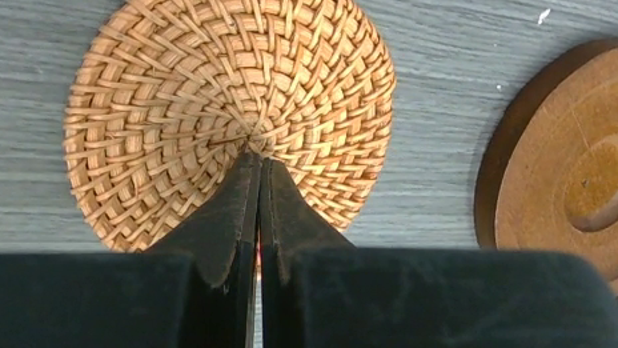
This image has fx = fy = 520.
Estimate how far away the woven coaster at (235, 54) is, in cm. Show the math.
Real size ~ 9.4 cm
Opposite edges: (66, 116), (394, 82)
Apparent size = sqrt((394 - 66)**2 + (116 - 82)**2) = 330 px
Depth = focal length * real size / apparent size = 520 * 9.4 / 330 = 14.8 cm
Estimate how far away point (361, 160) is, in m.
0.160
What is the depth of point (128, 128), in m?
0.138
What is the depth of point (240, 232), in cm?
8.9
